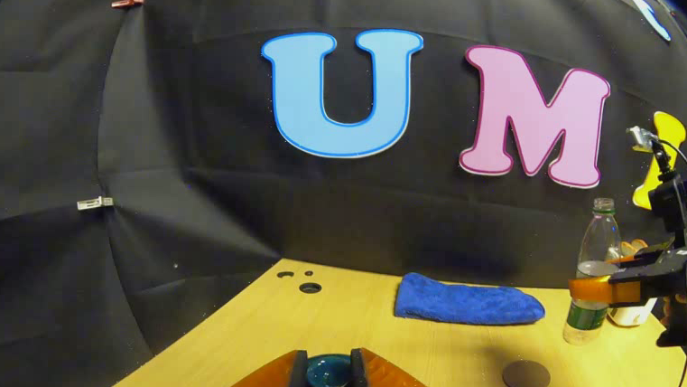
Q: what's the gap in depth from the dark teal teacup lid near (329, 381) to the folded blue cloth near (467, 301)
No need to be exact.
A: The folded blue cloth near (467, 301) is more remote from the camera than the dark teal teacup lid near (329, 381) by 0.48 m.
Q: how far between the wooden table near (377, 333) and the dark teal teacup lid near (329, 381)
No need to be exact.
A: A straight line from the wooden table near (377, 333) to the dark teal teacup lid near (329, 381) would be 0.46 m long.
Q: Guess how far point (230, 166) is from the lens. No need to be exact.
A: Point (230, 166) is at a depth of 0.68 m.
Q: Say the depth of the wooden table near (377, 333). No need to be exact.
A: The depth at the wooden table near (377, 333) is 0.50 m.
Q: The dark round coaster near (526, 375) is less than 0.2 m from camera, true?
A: nope
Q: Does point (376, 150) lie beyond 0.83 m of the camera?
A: nope
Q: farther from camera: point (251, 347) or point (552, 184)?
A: Comparing point (552, 184) and point (251, 347), the more distant object is point (552, 184).
